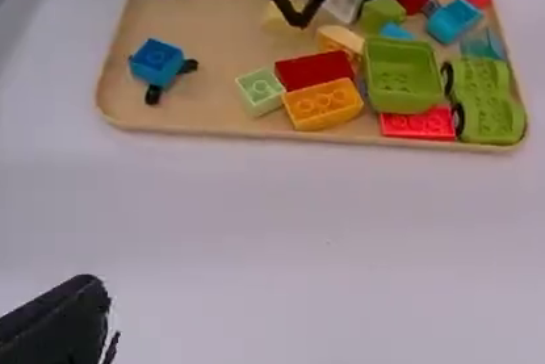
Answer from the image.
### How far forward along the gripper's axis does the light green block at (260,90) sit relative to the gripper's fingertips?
That'd be 332 mm.

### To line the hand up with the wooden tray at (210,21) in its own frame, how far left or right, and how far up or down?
The sideways and vertical offset from the gripper's axis to the wooden tray at (210,21) is 139 mm left and 66 mm down.

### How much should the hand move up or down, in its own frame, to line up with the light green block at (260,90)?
The TCP, moving up or down in the gripper frame to center on the light green block at (260,90), needs to go 101 mm down.

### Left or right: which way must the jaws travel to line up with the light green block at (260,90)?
I'd say left.

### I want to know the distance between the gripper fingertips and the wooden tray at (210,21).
The fingertips are 446 mm from the wooden tray at (210,21).

